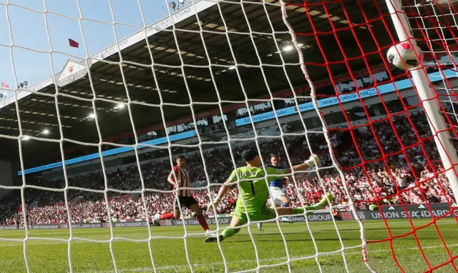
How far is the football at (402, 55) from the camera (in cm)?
267.8
